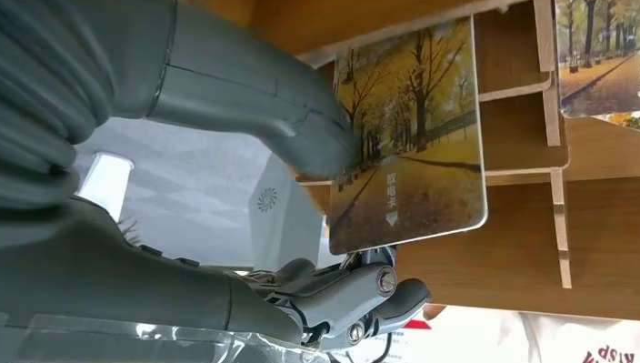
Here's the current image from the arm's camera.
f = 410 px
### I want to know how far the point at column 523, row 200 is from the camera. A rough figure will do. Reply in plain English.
The distance from the camera to the point at column 523, row 200 is 22 cm.

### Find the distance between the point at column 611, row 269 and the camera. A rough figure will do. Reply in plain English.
The camera sees the point at column 611, row 269 at a depth of 18 cm.

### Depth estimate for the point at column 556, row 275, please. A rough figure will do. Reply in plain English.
Relative to the camera, the point at column 556, row 275 sits at a depth of 19 cm.

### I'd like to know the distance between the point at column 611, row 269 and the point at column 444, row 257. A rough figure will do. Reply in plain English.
The point at column 611, row 269 and the point at column 444, row 257 sit about 8 cm from each other.

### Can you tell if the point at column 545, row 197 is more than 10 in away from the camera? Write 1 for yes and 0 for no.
0

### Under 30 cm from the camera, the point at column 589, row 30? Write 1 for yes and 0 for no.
1

